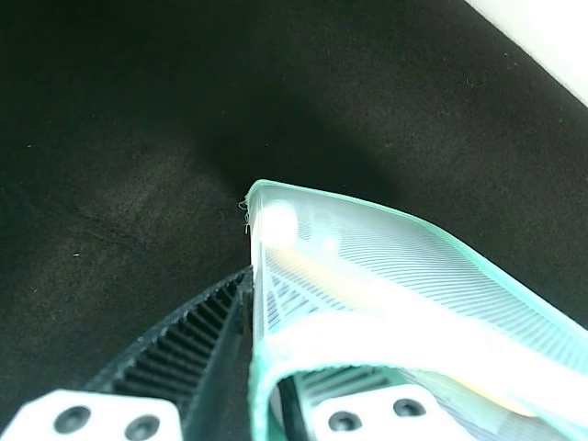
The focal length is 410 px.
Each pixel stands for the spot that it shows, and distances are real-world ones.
**Quick check: how far is the spot at (164, 267) from the spot at (566, 170)?**
21.5 centimetres

**Find the distance between the spot at (247, 44) and the camera.**
19.4 centimetres

**depth from camera for the spot at (566, 170)**
22.2 centimetres

**Could you estimate how far the spot at (410, 127) is from the camera?**
20.9 centimetres

**How long would a straight line from the spot at (275, 182) to the spot at (410, 127) be?**
7.3 centimetres

**At what distance from the camera does the spot at (268, 73) appear?**
19.7 centimetres

**Could you estimate how far the spot at (345, 186) is from the camera?**
21.0 centimetres

**How far does the camera sit from the spot at (275, 182)?**
20.6 centimetres

